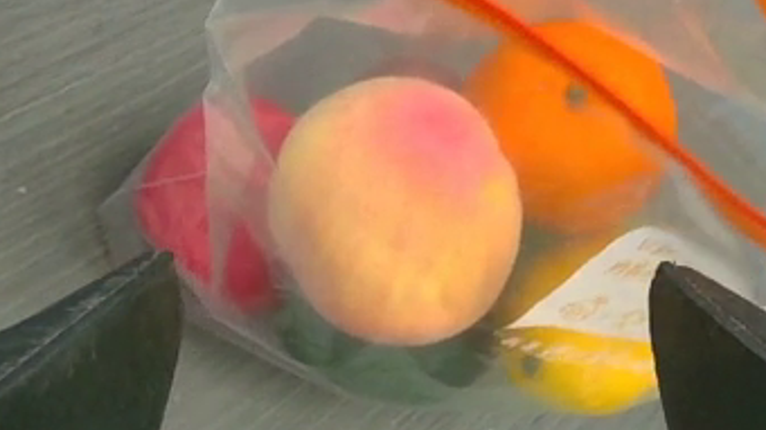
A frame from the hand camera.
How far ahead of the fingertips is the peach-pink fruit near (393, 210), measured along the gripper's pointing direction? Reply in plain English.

Along where the gripper points, the separation between its tips and the peach-pink fruit near (393, 210) is 6.2 centimetres.

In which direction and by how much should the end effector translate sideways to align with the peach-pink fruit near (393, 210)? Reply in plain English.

The lateral offset of the peach-pink fruit near (393, 210) from the gripper fingertips is 0.7 centimetres left.

